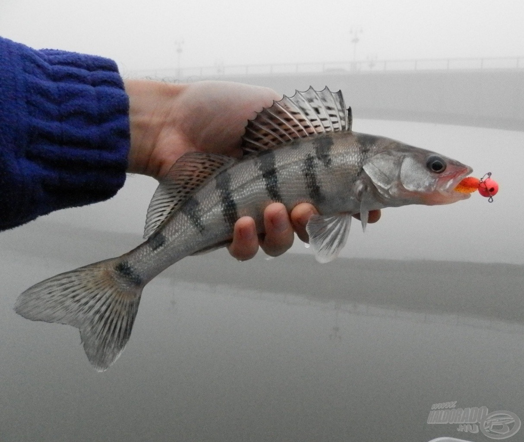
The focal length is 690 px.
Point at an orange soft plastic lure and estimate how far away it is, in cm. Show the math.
Location: (479, 185)
Edge pixels: (457, 185), (497, 187)
Size in pixels = sqrt((497 - 457)**2 + (187 - 185)**2) = 40 px
Real size ~ 2.5 cm
Depth = focal length * real size / size in pixels = 690 * 2.5 / 40 = 43.1 cm
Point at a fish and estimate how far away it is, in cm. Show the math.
Location: (244, 187)
Edge pixels: (21, 314), (436, 153)
Size in pixels = sqrt((436 - 21)**2 + (314 - 153)**2) = 445 px
Real size ~ 27.9 cm
Depth = focal length * real size / size in pixels = 690 * 27.9 / 445 = 43.3 cm
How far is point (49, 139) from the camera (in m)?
0.42
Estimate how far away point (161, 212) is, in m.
0.44
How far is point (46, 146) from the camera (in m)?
0.42
